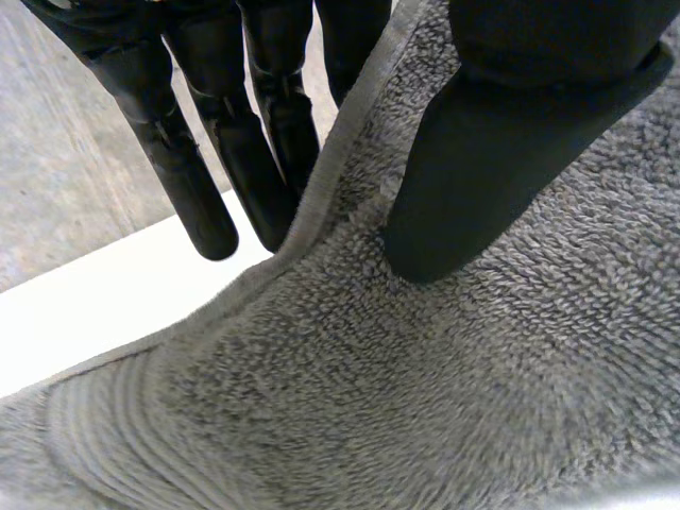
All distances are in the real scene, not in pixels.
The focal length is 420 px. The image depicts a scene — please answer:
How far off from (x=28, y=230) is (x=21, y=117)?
117 millimetres

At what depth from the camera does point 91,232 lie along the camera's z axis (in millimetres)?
487

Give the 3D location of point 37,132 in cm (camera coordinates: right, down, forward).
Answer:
(-32.3, -13.4, 43.9)

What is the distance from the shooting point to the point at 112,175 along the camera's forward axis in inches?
19.43

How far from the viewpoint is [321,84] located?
676mm

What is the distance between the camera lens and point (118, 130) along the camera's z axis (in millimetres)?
491

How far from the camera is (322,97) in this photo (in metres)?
0.681

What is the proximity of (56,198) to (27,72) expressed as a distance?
12.9 centimetres

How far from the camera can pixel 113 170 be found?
49.4 cm

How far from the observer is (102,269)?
431 mm

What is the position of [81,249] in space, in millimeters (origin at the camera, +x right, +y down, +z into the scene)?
(-302, -11, 482)

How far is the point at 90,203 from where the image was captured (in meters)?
0.482

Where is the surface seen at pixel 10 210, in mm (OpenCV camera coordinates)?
(-347, -50, 433)

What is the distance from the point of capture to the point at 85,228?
48.2 centimetres

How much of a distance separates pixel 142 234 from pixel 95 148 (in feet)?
0.362

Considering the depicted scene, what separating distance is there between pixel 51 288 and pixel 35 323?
77 millimetres
